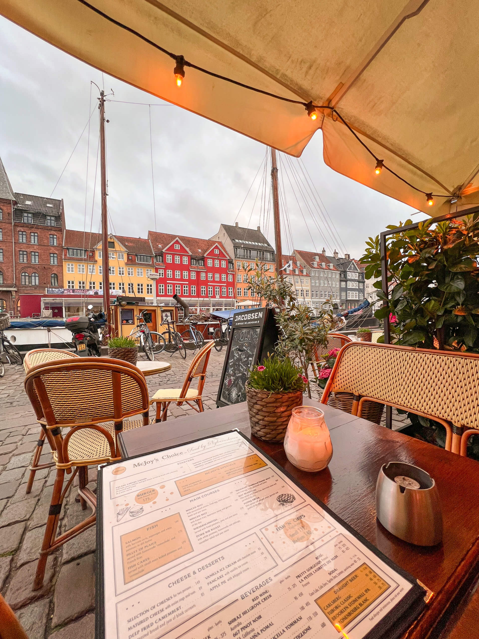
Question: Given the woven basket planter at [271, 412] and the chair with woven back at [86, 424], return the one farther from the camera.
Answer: the chair with woven back

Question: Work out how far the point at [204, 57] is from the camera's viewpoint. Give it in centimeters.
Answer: approx. 102.2 centimetres

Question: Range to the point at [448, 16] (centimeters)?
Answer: approx. 98.2 centimetres

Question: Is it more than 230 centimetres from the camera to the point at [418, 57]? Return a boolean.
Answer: false

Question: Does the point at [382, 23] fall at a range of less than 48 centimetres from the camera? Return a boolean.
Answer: false

